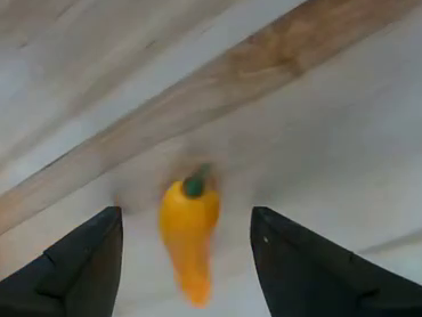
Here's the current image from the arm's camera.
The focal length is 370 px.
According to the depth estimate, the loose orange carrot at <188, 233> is 11cm from the camera.
